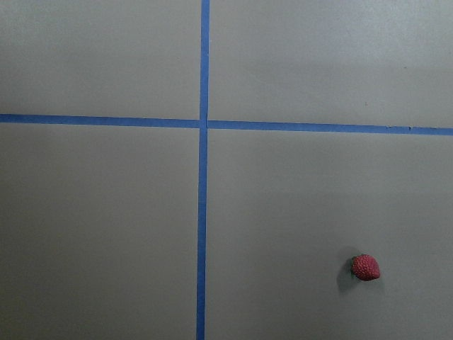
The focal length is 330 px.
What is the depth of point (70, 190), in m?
0.380
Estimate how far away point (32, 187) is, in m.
0.376
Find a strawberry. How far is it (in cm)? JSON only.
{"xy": [365, 267], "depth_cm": 38.5}
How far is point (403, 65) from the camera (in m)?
0.422
